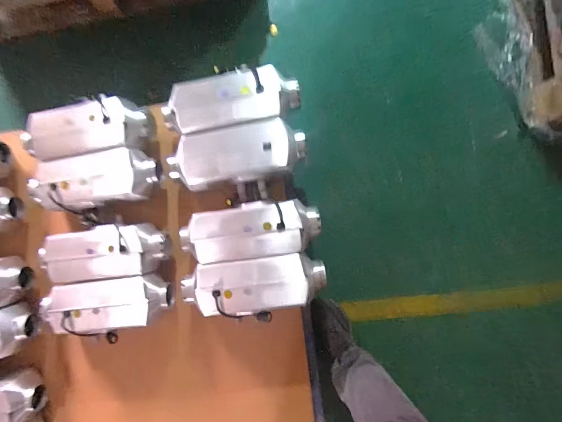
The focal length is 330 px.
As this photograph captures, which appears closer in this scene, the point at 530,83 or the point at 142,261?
the point at 142,261

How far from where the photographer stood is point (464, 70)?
1.197 m

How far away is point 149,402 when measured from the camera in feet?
3.483

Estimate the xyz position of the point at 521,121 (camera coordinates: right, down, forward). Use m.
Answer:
(0.754, -0.286, 1.152)

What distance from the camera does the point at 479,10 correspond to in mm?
1191

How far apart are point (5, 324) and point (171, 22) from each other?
1170 mm

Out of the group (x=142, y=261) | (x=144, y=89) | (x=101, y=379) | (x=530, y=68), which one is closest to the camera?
(x=142, y=261)

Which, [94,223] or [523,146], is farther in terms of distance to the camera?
[523,146]

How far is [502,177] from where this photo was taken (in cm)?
119.6

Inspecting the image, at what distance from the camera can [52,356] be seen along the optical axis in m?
0.989

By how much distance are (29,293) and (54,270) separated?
0.800ft

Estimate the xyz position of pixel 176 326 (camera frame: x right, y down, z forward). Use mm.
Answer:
(-328, 358, 1000)

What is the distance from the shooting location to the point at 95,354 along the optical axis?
3.350 ft

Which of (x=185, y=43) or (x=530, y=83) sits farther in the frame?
(x=185, y=43)

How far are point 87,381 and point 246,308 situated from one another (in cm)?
65.4

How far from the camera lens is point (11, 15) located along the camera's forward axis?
3.466 ft

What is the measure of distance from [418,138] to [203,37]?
2.914ft

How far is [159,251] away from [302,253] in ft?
1.301

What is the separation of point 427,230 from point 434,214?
0.060 meters

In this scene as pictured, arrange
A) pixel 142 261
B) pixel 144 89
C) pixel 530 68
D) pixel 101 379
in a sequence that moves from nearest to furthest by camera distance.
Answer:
pixel 142 261, pixel 101 379, pixel 530 68, pixel 144 89

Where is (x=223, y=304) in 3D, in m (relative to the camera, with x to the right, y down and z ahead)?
(-0.156, 0.244, 0.857)

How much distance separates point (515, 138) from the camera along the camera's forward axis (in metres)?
1.163

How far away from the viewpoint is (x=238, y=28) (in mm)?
1223
